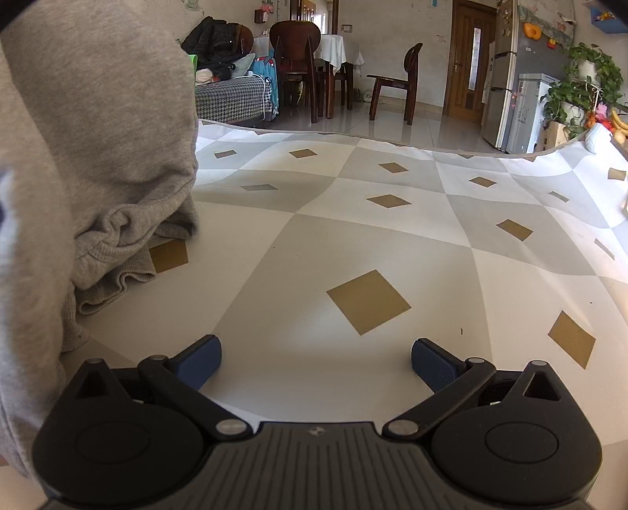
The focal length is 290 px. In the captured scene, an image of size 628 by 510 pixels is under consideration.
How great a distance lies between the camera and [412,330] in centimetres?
16.8

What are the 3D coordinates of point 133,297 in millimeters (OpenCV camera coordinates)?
(-134, 18, 185)

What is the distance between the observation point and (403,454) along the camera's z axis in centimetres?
4.6

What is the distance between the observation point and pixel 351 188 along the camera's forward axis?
1.273ft

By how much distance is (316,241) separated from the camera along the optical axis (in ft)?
0.791

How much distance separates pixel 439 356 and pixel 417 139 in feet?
7.361

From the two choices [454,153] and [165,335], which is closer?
[165,335]

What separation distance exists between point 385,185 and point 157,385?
15.95 inches

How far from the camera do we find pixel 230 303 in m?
0.184

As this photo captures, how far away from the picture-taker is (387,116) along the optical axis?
2.644 metres

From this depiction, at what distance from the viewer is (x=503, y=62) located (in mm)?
1669

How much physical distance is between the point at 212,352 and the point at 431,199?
0.337 meters

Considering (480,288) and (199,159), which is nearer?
(480,288)

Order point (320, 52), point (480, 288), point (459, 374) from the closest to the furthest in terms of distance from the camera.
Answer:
point (459, 374), point (480, 288), point (320, 52)

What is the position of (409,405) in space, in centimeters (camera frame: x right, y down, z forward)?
(4.7, 6.6, 13.0)

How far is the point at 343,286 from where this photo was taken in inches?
7.79

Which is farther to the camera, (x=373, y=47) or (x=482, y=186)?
(x=373, y=47)

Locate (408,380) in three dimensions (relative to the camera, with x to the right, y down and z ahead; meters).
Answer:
(0.048, 0.057, 0.141)

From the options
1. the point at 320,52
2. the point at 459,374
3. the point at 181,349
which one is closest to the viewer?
the point at 459,374

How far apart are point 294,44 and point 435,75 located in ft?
9.503

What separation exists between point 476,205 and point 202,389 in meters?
0.400

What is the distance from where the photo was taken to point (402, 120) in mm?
2542

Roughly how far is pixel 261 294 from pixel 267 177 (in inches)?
11.53
